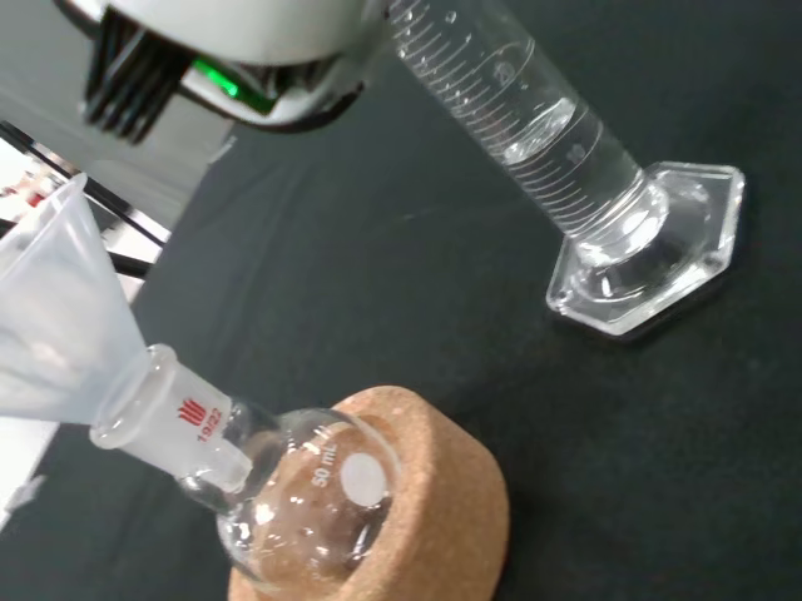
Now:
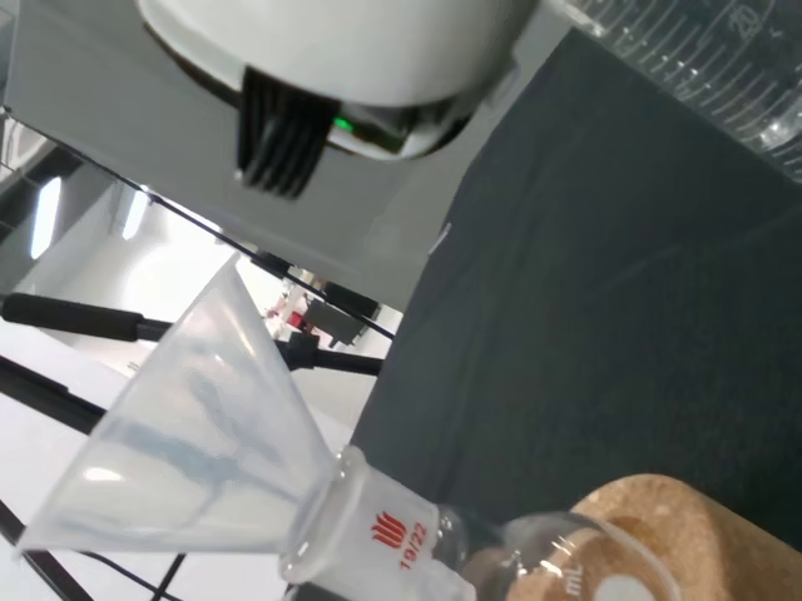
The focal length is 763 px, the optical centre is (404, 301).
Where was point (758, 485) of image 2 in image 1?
[465, 400]
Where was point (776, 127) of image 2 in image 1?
[515, 147]
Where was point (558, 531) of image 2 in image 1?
[320, 422]
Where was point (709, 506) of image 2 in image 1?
[430, 410]
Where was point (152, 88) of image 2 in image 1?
out of view
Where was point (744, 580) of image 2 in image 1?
[443, 460]
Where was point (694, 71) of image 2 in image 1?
[466, 100]
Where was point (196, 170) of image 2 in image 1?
out of view
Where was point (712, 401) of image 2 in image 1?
[444, 336]
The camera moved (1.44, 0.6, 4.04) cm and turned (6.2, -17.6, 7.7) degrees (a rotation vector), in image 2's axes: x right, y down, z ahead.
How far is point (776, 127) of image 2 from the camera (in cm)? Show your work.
Match in image 1: (515, 147)
Lens distortion: small
Without the rotation = (515, 147) rotated by (-6.2, 17.6, -7.7) degrees = (750, 190)
Disparity in y = 190 − 127 = 63 px
Pixels from centre = 190 − 301 = -111 px
Depth = (focal length × move down − pixels from centre × move ahead) ÷ disparity = (763 × 0.6 − (-111) × 4.04) ÷ 63 = (457.8 − (-448.44)) ÷ 63 = 906.24 ÷ 63 = 14.4 cm
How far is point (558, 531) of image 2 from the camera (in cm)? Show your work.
Match in image 1: (320, 422)
Lens distortion: small
Without the rotation = (320, 422) rotated by (-6.2, 17.6, -7.7) degrees = (581, 506)
Disparity in y = 506 − 531 = -25 px
Pixels from centre = 506 − 301 = 205 px
Depth = (focal length × move down − pixels from centre × move ahead) ÷ disparity = (763 × 0.6 − 205 × 4.04) ÷ (-25) = (457.8 − 828.2) ÷ (-25) = -370.4 ÷ (-25) = 14.8 cm
